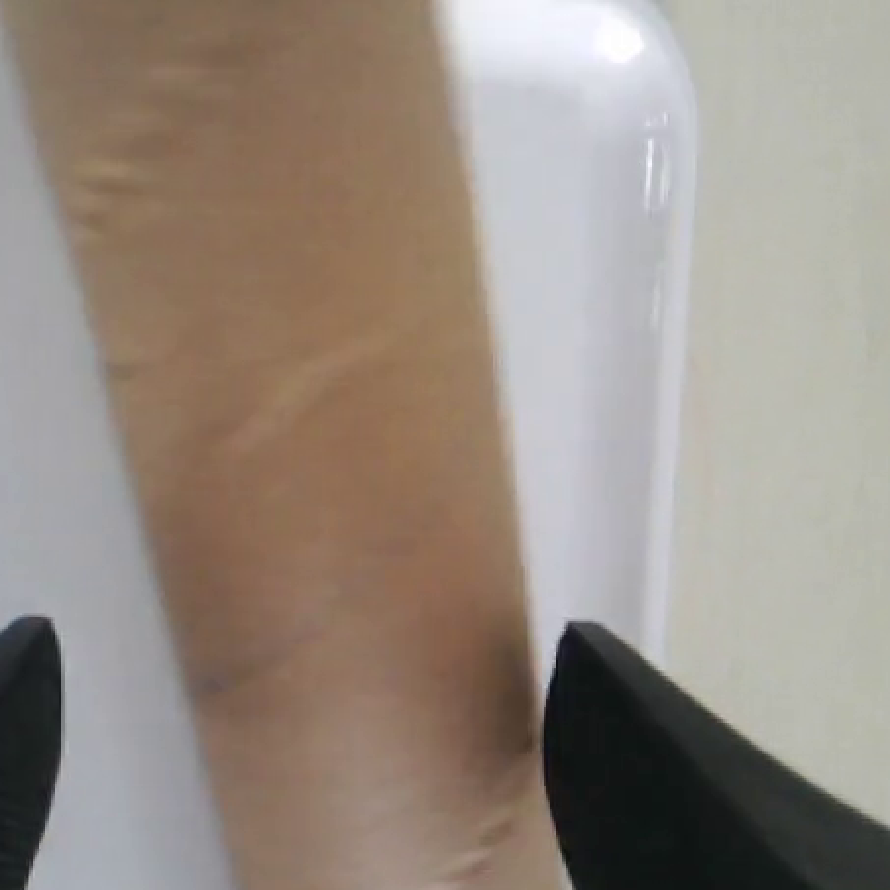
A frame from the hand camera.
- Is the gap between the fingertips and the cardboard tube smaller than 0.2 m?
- Yes
